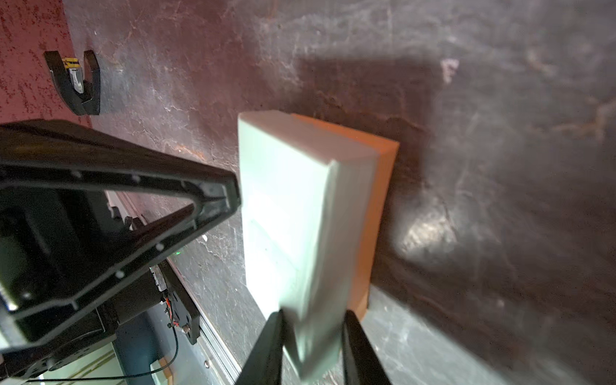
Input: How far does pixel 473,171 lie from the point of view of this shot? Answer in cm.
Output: 7.0 centimetres.
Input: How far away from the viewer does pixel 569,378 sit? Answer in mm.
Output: 69 millimetres.
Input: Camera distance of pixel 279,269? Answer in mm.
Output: 85 millimetres.
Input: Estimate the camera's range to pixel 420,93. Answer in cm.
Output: 7.4 centimetres.
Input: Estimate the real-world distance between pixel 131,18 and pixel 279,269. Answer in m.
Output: 0.243 metres.
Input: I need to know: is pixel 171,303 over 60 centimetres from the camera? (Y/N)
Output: N.
